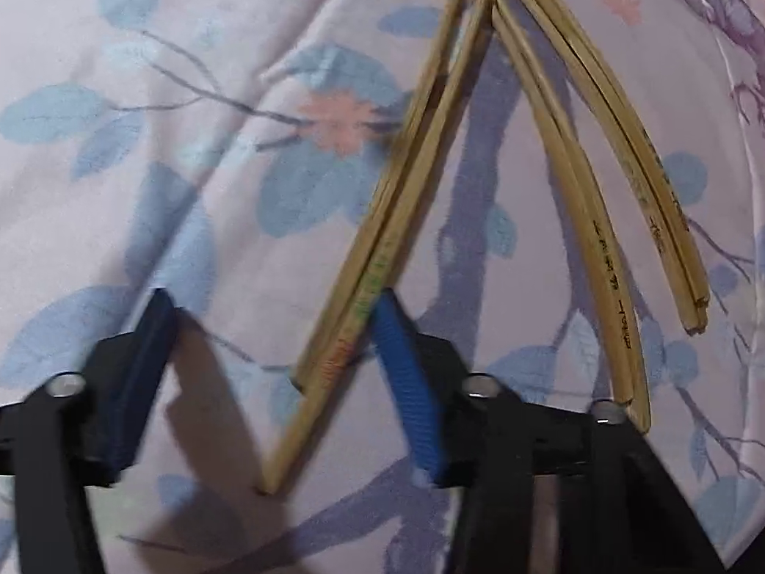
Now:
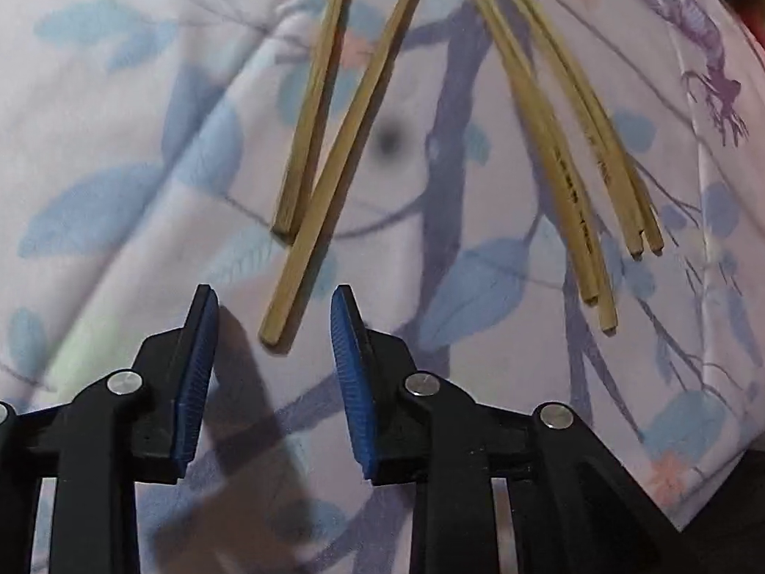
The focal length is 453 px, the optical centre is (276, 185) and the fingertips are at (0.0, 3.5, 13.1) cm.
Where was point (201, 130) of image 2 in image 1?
[172, 244]
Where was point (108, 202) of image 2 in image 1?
[75, 332]
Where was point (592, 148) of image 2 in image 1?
[643, 212]
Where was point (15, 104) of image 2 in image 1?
out of view
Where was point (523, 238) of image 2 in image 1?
[551, 342]
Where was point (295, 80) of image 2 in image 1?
[282, 170]
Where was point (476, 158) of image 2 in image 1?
[500, 250]
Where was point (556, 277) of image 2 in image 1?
[584, 386]
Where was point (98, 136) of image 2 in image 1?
[62, 256]
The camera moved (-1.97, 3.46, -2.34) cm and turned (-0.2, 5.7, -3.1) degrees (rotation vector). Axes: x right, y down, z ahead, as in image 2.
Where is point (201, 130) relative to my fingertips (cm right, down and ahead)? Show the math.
Match in image 1: (172, 244)
Lens distortion: small
Corrected for the turn = (172, 244) rotated by (0.2, -5.7, 3.1) degrees = (120, 237)
Shift in y = 237 - 130 = 107 px
Pixels from centre = 237 - 185 = 52 px
Depth = (focal length × move down - pixels from centre × move ahead) / shift = (453 × 3.46 - 52 × (-2.34)) / 107 = (1567.38 - (-121.68)) / 107 = 1689.06 / 107 = 15.8 cm
Right of the camera = (x - centre x) × depth / focal length = (201 - 276) × 15.8 / 453 = -2.6 cm
Down from the camera = (y - centre y) × depth / focal length = (130 - 185) × 15.8 / 453 = -1.9 cm
Offset = (right, down, depth) - fingertips = (-2.6, -1.9, 15.8) - (0.0, 3.5, 13.1) = (-2.6, -5.4, 2.7) cm
Is that point where the fingertips would close? no
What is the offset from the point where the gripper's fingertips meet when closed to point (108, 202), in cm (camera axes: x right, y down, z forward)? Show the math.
Match in image 1: (75, 332)
Lens distortion: too large to triangulate
Depth by eye ≈ 13.8 cm
Right of the camera ≈ -5.4 cm
Down from the camera ≈ 0.6 cm
Offset = (right, down, depth) - fingertips = (-5.4, 0.6, 13.8) - (0.0, 3.5, 13.1) = (-5.4, -2.9, 0.7) cm
Is that point where the fingertips would close? no
